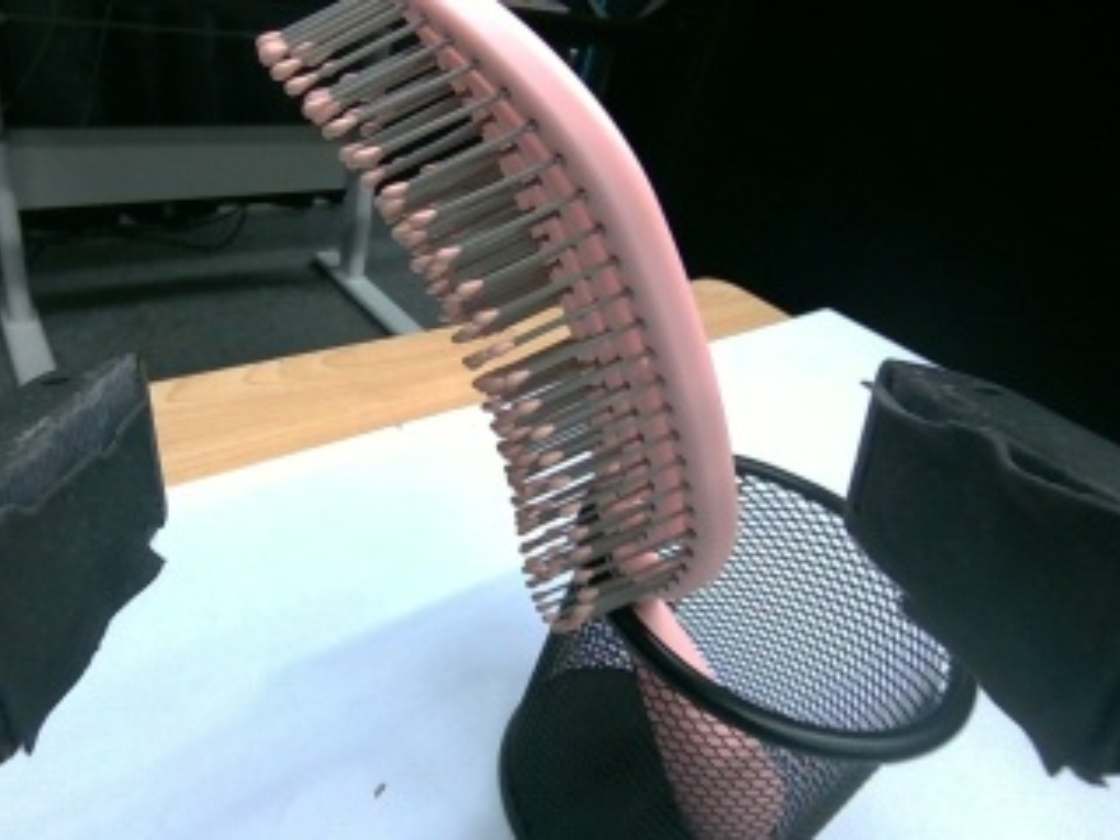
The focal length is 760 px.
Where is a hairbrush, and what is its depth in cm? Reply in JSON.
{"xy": [491, 155], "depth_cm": 9.6}
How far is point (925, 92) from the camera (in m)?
1.067
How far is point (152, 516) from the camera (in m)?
0.094
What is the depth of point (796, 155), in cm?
124.9
